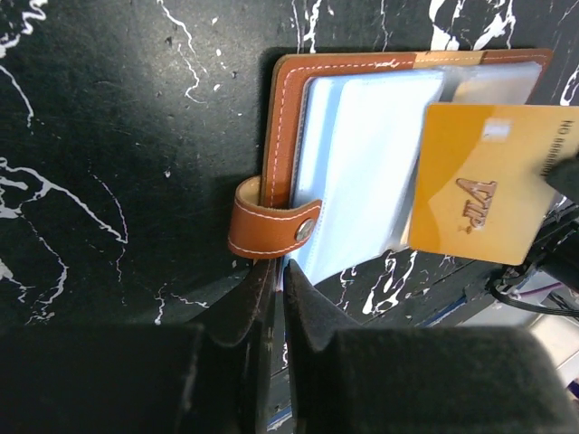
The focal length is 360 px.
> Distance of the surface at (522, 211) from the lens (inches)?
Its depth is about 5.9 inches.
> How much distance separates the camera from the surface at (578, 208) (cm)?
Depth: 40.0 centimeters.
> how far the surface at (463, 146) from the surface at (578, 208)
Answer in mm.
367 millimeters
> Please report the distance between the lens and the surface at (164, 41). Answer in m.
Its depth is about 0.085 meters.
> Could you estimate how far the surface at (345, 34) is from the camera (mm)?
The surface at (345, 34) sits about 111 millimeters away.
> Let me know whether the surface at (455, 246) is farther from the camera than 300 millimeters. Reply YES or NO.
NO
